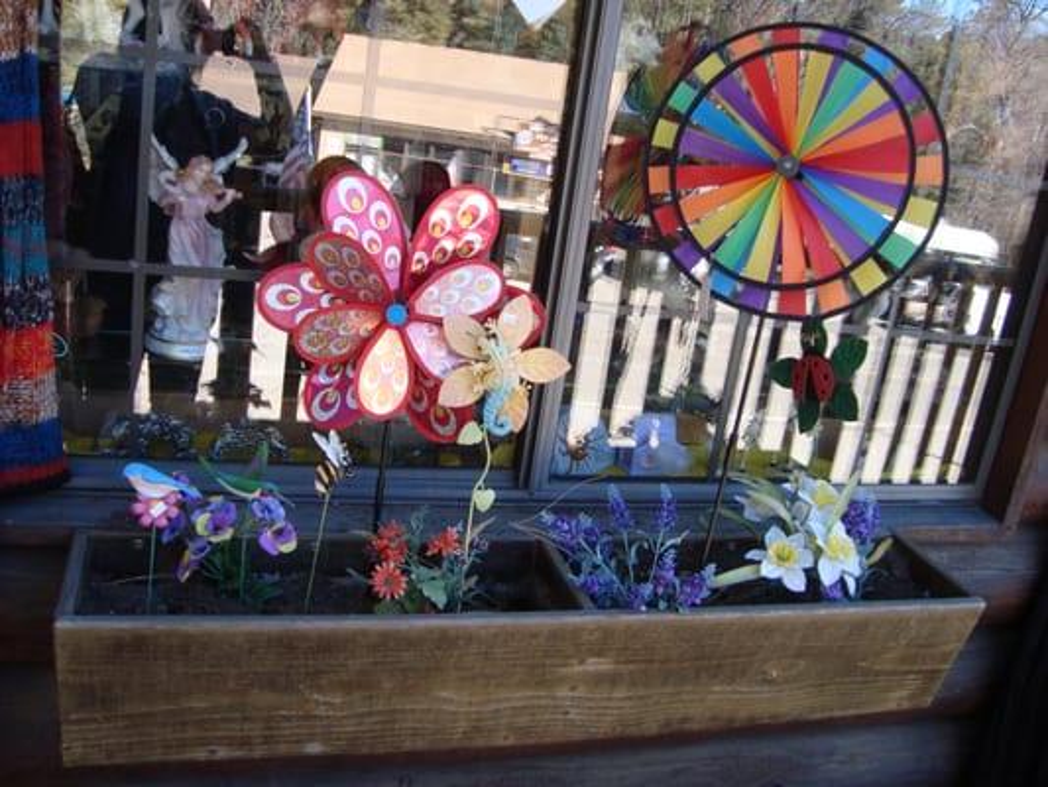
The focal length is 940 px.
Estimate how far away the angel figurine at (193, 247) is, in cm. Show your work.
Edges: (200, 154), (187, 363)
True size ≈ 31.1 cm
Size in pixels = √((200 - 187)² + (363 - 154)²) = 209 px
Distance = focal length × true size / size in pixels = 940 × 31.1 / 209 = 139.9 cm
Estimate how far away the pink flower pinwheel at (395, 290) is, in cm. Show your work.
Edges: (346, 170), (346, 427)
True size ≈ 29.6 cm
Size in pixels = 427 - 170 = 257 px
Distance = focal length × true size / size in pixels = 940 × 29.6 / 257 = 108.3 cm
